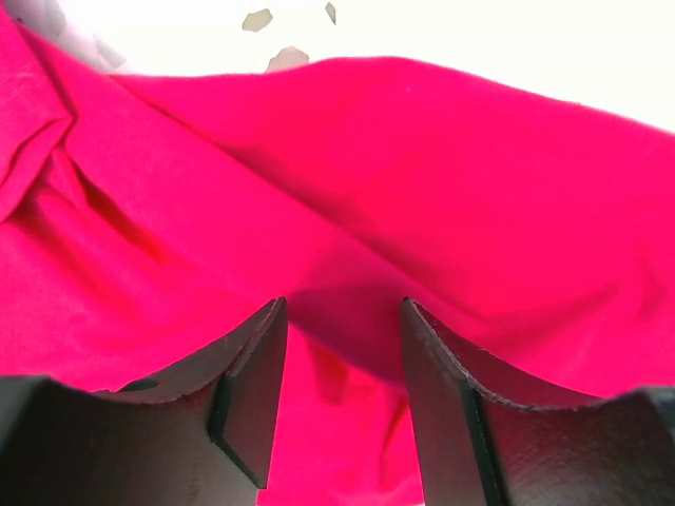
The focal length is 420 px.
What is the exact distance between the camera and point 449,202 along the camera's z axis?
16.1cm

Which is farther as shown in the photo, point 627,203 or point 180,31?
point 180,31

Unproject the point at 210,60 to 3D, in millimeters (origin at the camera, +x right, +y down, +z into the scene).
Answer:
(-59, -86, 178)

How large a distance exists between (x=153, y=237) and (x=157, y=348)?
4.8cm

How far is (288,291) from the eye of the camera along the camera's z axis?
165mm

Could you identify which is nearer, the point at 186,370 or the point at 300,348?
the point at 186,370

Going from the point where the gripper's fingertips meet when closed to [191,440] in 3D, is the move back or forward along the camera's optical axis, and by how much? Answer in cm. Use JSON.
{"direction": "back", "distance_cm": 9.0}

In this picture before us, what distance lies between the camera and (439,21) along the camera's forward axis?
0.16 meters

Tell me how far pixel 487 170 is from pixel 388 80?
0.166ft

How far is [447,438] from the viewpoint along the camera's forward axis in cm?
8.2

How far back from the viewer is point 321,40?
0.17 metres

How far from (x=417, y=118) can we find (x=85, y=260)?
0.505ft

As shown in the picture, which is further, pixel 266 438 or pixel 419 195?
pixel 419 195

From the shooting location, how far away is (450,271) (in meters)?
0.16

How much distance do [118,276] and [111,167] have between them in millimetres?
47

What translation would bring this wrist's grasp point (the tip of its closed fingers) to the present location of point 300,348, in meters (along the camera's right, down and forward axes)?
(-0.017, 0.019, 0.021)

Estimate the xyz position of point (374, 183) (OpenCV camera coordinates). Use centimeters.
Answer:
(1.1, -3.0, 16.4)

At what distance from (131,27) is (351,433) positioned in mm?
199

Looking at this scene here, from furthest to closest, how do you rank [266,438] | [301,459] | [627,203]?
[301,459], [627,203], [266,438]

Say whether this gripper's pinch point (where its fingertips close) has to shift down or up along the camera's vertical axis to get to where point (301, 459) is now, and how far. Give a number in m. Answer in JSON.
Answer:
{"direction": "down", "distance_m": 0.066}

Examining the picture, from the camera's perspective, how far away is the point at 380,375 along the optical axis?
167mm

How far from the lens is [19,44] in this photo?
0.535 feet

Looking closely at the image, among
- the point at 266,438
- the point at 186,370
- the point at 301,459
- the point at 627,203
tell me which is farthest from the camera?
the point at 301,459

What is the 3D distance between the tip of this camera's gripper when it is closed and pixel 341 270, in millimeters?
19

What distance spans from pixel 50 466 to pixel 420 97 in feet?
0.50

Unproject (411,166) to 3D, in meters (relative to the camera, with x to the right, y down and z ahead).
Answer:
(0.025, -0.036, 0.161)

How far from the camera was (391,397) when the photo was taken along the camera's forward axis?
0.17 metres
